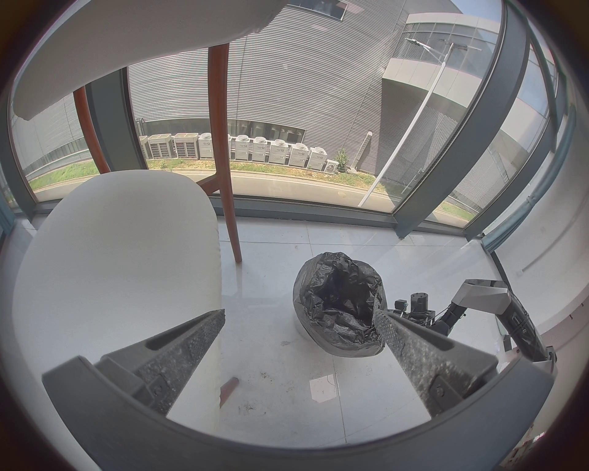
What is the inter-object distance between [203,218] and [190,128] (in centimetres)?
52.9

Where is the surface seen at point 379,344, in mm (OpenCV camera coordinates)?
(193, 247, 292)

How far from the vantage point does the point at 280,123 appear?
50.7 cm

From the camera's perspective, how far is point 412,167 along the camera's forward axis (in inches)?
27.35

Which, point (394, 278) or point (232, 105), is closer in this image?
point (232, 105)

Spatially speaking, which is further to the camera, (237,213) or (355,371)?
(237,213)

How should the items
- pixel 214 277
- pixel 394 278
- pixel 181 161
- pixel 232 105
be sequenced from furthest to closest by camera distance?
pixel 394 278 > pixel 181 161 > pixel 232 105 > pixel 214 277

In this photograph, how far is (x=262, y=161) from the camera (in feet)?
2.06

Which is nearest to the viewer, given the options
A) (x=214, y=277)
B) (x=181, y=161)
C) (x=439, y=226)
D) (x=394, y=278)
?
(x=214, y=277)

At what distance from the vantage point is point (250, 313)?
497mm

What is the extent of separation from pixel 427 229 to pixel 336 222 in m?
0.89

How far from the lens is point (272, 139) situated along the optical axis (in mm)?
556

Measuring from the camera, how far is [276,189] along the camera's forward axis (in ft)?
2.51

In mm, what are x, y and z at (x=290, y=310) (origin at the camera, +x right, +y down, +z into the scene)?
(-15, 268, 535)

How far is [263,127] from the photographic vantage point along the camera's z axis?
1.675 ft

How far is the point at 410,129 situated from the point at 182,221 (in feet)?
2.85

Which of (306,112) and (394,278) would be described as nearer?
(306,112)

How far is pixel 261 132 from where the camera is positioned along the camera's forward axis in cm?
52.7

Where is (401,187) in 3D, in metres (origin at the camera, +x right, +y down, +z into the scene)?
(0.629, -0.280, 0.808)

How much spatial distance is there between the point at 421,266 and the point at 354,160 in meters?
0.78

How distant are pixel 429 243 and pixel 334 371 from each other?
1164 mm

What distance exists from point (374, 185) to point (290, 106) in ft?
1.90

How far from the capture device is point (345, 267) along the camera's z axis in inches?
16.24
